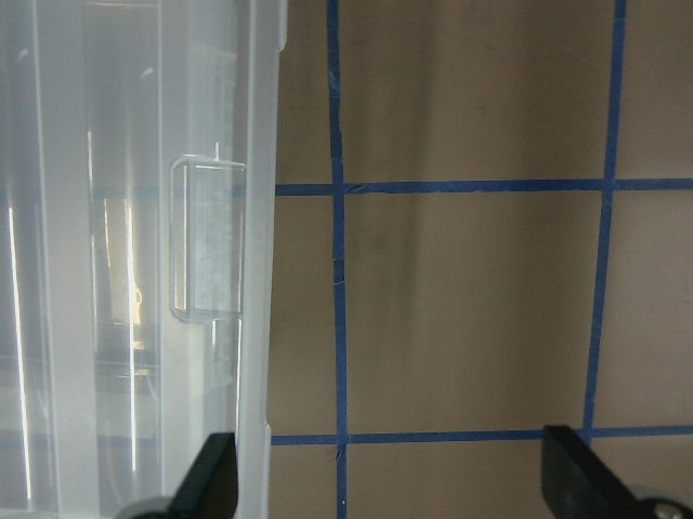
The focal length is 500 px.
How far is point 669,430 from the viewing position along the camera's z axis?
491 mm

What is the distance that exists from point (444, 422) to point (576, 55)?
0.350 metres

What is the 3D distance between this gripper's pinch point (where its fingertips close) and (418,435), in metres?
0.349

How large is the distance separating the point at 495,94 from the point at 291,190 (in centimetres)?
19.2

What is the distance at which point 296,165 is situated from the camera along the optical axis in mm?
432

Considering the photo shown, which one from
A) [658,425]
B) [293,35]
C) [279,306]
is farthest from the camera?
[658,425]

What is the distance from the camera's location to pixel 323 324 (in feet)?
1.511

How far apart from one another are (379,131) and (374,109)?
19 mm

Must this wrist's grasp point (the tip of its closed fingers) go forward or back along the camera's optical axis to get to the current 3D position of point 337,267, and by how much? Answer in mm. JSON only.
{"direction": "forward", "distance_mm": 291}

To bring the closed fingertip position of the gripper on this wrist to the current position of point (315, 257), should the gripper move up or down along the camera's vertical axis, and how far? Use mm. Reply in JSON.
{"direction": "up", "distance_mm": 58}

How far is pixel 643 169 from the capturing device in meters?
0.440

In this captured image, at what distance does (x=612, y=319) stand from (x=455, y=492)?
0.747ft

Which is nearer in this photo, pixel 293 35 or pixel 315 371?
pixel 293 35

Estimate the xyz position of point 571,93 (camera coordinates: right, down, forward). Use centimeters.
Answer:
(18.6, -13.9, 42.6)

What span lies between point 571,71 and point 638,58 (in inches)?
2.29

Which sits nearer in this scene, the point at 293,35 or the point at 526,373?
the point at 293,35

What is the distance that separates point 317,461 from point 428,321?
17.6cm

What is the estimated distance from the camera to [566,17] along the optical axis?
1.360 ft

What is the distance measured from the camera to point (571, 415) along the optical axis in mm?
485

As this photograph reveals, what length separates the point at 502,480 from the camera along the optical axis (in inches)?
19.57

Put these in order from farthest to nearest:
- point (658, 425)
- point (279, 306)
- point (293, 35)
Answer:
point (658, 425)
point (279, 306)
point (293, 35)

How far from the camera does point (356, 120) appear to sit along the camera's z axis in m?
0.426

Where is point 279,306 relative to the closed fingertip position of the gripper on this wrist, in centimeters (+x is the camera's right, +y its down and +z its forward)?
(-7.7, -1.4, 29.6)

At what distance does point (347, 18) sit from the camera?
1.346 feet

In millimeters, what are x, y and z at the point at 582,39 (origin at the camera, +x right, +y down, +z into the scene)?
(192, -182, 418)

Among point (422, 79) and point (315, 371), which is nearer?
point (422, 79)

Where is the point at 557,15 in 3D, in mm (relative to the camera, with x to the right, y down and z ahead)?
(169, -200, 414)
